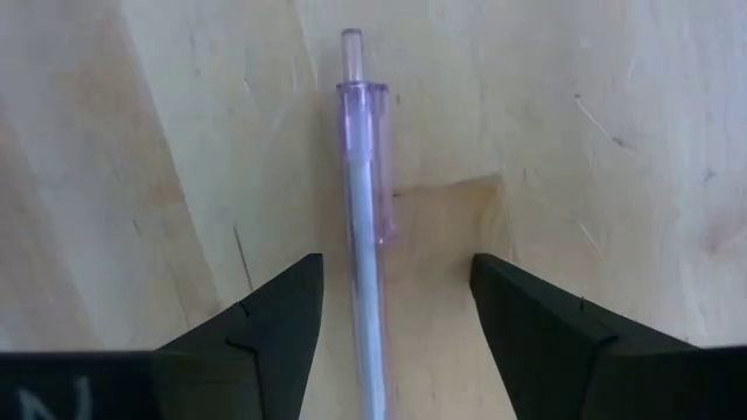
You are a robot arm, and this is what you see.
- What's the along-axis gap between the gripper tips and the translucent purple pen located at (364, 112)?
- around 0.5 cm
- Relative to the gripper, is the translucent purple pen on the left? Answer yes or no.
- yes
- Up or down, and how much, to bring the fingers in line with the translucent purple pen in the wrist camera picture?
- up 4.5 cm
